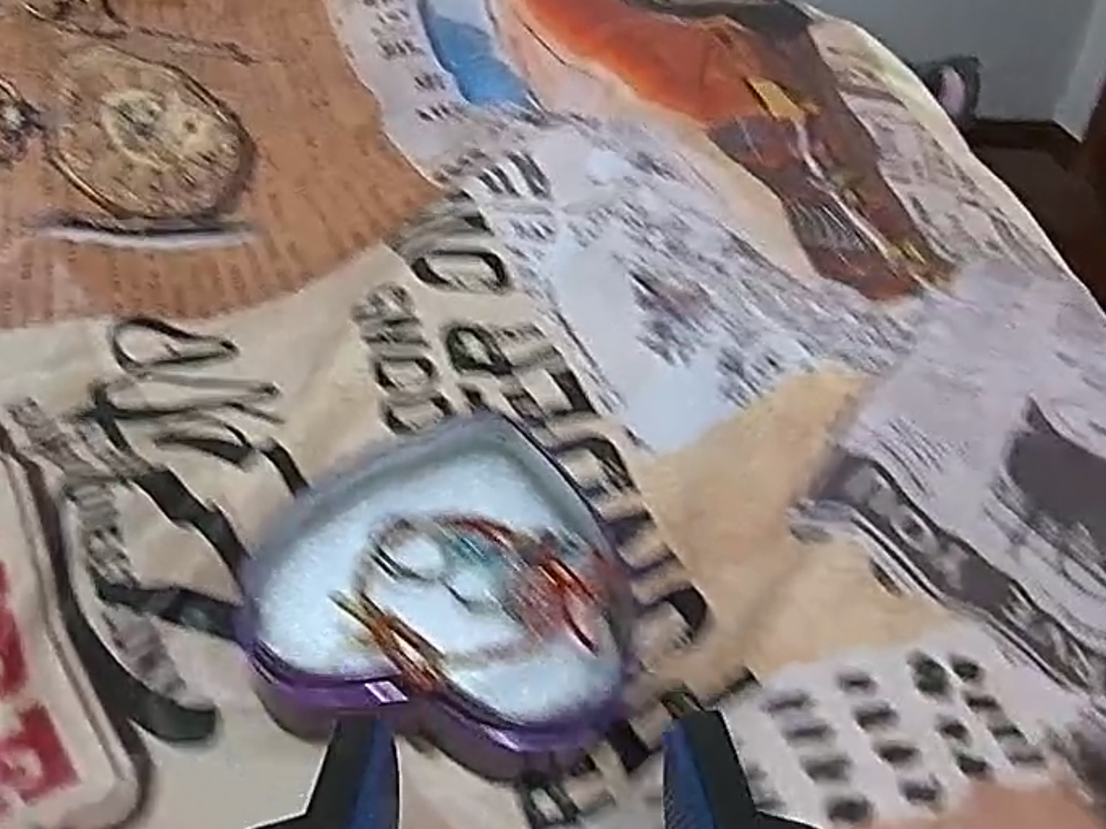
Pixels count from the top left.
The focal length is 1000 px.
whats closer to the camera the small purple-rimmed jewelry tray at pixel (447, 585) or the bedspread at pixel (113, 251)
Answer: the small purple-rimmed jewelry tray
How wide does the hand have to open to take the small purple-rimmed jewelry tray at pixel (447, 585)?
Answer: 9.8 cm
